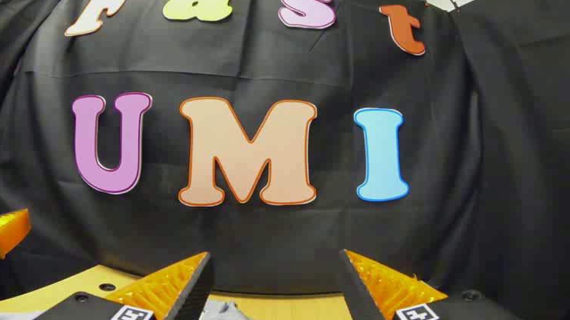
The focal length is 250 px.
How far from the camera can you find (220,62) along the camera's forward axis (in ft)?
2.111

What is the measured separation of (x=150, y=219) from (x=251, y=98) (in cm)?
47.9

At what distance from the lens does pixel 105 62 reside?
53.3 cm

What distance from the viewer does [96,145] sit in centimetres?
53.4

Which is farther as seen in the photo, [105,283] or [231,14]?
[231,14]

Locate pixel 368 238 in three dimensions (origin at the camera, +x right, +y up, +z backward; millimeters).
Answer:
(241, -260, -646)

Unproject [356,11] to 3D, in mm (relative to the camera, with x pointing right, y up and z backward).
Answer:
(288, 657, -764)

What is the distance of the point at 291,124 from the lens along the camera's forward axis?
660 millimetres

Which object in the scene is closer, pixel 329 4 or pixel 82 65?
pixel 82 65

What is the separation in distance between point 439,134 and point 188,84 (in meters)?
0.822

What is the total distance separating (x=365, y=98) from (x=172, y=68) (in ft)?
1.963

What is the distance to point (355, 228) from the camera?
64.7 centimetres

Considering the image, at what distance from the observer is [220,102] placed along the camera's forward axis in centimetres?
63.3

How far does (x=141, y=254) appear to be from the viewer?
58.3 cm

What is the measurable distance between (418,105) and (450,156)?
0.230 meters

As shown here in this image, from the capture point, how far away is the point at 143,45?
57.8 cm

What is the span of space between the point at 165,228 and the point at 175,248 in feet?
0.241

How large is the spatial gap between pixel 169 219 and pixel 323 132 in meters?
0.514

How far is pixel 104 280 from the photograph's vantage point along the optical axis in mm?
518

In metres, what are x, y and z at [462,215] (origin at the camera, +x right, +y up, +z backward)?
(0.633, -0.231, -0.685)

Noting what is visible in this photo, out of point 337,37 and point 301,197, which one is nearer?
point 301,197
